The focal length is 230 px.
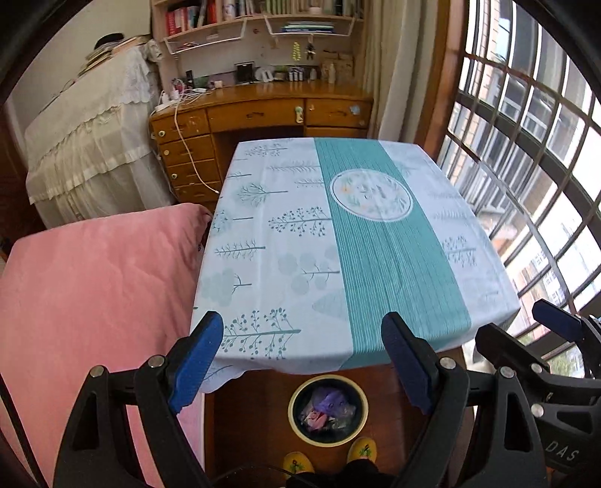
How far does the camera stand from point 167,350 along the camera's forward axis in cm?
44.5

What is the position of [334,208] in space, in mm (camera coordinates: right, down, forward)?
(74, -98, 484)

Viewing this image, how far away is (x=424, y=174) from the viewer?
58.9 cm

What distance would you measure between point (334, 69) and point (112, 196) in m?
1.614

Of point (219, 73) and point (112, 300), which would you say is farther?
point (219, 73)

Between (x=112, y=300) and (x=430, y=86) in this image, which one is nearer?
(x=112, y=300)

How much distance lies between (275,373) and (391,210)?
2.528 ft

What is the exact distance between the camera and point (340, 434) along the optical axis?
1.933 feet

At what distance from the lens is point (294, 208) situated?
1.582 ft

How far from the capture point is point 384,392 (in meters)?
0.803

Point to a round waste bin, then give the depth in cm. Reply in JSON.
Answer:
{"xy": [328, 409], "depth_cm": 64.0}

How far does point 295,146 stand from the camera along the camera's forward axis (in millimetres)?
661

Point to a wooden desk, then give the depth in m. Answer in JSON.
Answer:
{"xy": [263, 113], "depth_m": 0.974}

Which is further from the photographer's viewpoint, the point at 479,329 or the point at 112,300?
the point at 112,300

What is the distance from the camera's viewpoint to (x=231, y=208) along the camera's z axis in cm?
48.4

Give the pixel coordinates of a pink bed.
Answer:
[94,300]

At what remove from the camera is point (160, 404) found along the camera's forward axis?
5.2 cm

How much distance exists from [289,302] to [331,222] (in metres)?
0.191

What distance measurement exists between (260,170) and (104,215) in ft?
4.428

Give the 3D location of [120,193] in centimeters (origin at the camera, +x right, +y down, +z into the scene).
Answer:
(-114.0, -38.3, 110.5)
